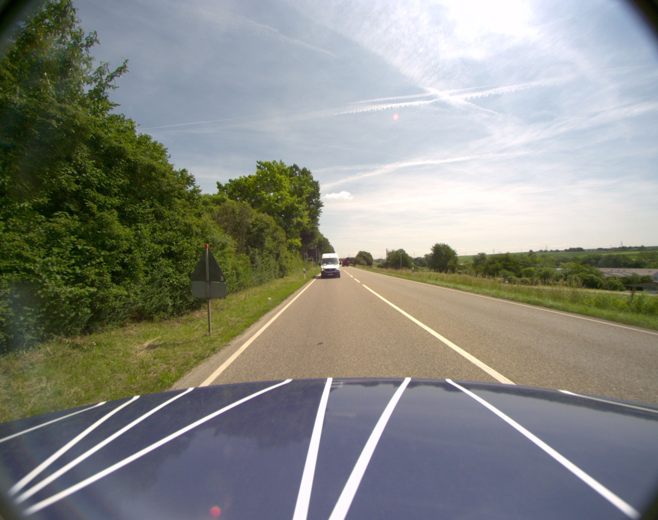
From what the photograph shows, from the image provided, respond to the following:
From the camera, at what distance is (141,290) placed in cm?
688

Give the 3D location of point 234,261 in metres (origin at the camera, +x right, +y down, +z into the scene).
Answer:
(-5.06, -0.06, 12.22)

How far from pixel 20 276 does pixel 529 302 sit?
13.4 m

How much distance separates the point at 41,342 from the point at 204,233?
618 cm

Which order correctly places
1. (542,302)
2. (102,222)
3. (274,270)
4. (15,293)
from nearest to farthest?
1. (15,293)
2. (102,222)
3. (542,302)
4. (274,270)

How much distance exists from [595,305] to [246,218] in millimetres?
17921

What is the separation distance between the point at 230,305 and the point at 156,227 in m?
3.94

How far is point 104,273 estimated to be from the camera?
5.45 m

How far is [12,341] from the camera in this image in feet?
12.3

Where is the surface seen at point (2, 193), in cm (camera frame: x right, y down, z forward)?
(-547, -115, 385)

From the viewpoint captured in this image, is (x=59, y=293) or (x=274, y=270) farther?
(x=274, y=270)

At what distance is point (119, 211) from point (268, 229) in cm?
1142

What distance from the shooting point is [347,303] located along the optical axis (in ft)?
30.3

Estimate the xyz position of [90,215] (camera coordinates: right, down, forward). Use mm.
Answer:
(-5143, -1009, 4959)

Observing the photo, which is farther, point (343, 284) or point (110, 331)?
point (343, 284)

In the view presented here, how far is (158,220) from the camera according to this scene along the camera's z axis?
24.0ft

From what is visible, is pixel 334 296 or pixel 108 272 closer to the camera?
pixel 108 272

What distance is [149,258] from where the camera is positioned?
680cm

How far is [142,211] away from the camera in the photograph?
670 cm

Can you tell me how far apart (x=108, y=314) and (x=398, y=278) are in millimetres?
20488

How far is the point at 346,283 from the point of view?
57.8ft

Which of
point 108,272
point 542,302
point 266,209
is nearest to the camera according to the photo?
point 108,272

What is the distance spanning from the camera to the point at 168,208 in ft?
25.9
